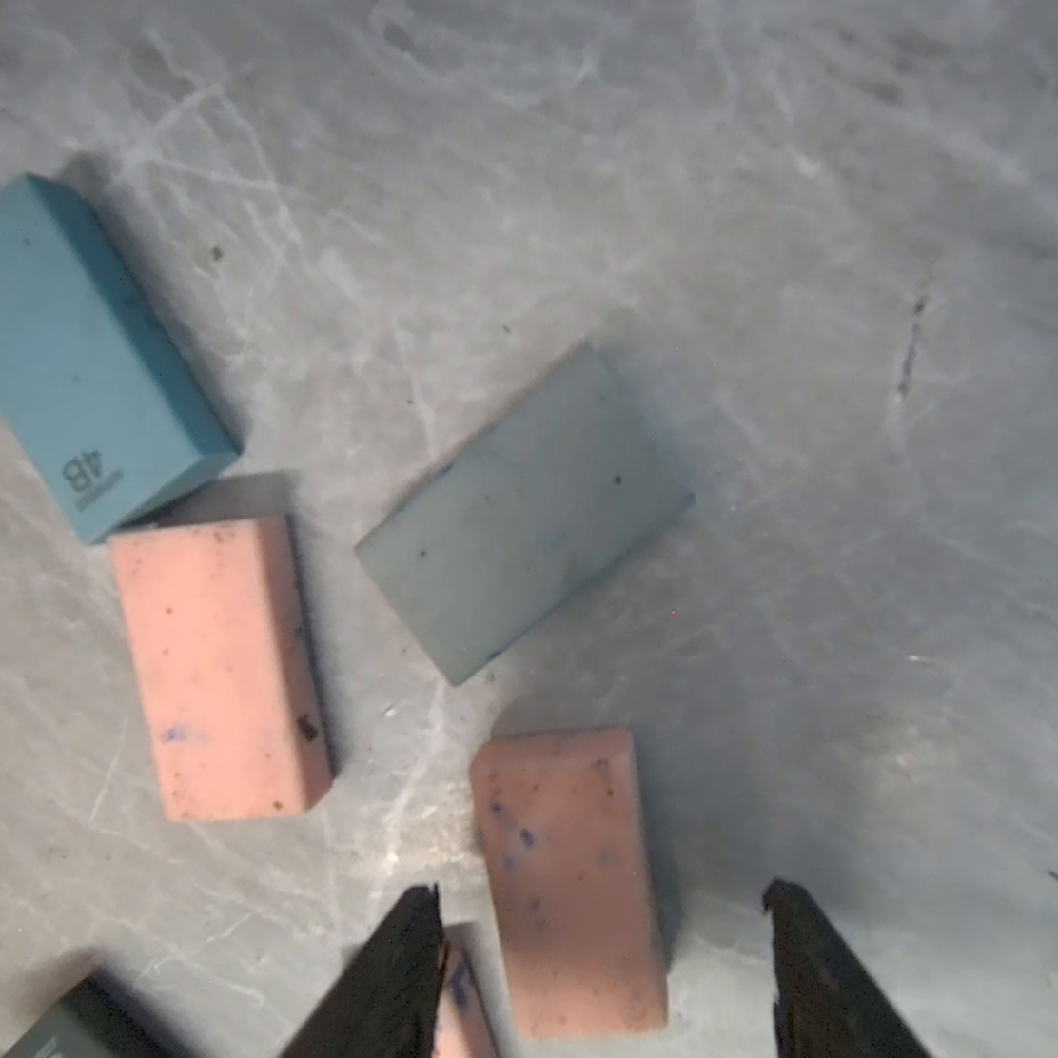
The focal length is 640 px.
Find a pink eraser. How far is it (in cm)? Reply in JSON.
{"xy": [210, 600], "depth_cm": 9.6}
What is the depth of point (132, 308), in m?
0.096
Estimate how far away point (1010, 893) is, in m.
0.101
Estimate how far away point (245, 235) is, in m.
0.098
